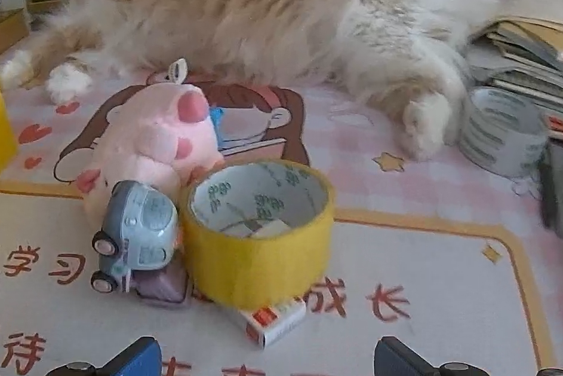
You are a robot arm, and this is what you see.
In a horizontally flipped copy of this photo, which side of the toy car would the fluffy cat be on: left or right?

Left

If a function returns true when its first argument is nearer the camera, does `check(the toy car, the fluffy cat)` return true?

Yes

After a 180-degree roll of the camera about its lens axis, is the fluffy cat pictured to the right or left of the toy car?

Left

